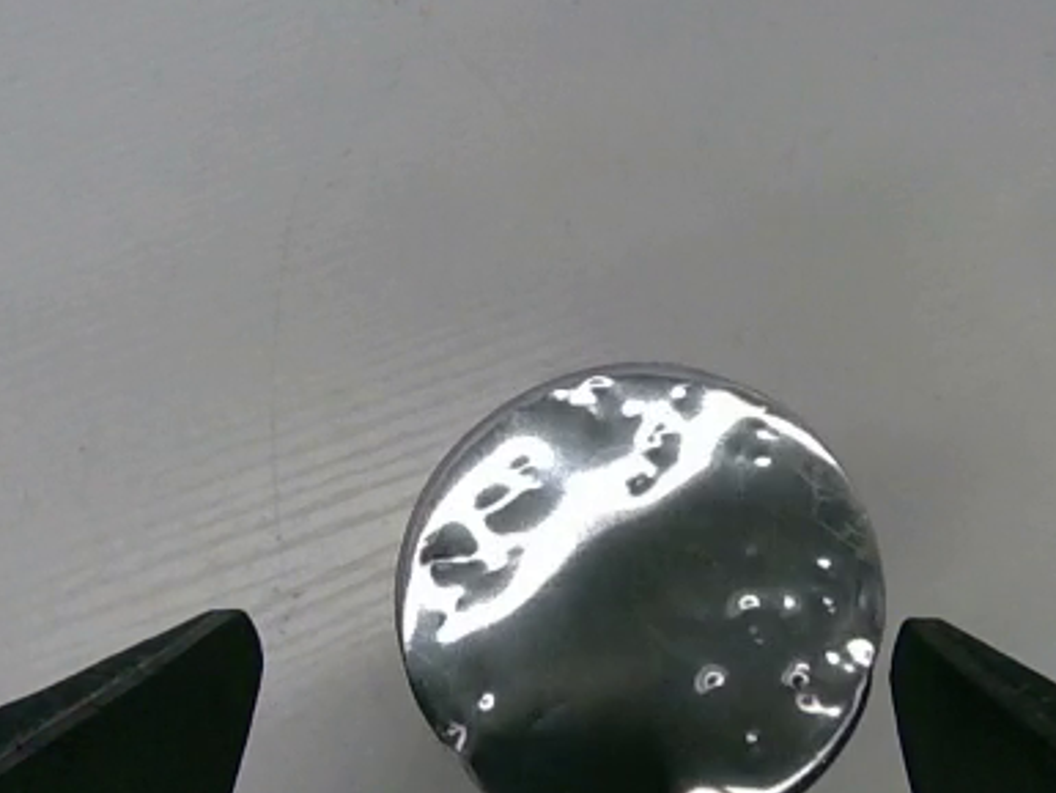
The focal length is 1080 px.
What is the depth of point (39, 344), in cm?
26.1
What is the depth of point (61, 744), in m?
0.100
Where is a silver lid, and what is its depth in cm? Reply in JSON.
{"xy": [640, 583], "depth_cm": 11.7}
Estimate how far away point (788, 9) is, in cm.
28.0
